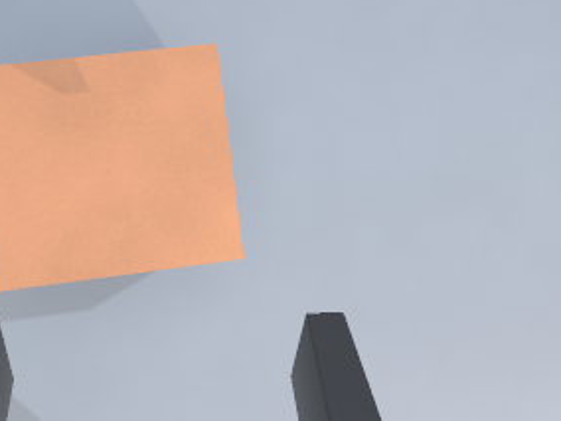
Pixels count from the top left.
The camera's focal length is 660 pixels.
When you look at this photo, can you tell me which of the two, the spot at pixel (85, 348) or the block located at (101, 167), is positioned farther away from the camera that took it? the spot at pixel (85, 348)
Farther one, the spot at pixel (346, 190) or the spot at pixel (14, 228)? the spot at pixel (346, 190)
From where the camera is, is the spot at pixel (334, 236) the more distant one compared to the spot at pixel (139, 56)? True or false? true
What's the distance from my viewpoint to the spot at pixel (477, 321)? approximately 28.7 centimeters
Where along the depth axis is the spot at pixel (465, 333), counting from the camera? approximately 28.5 centimeters
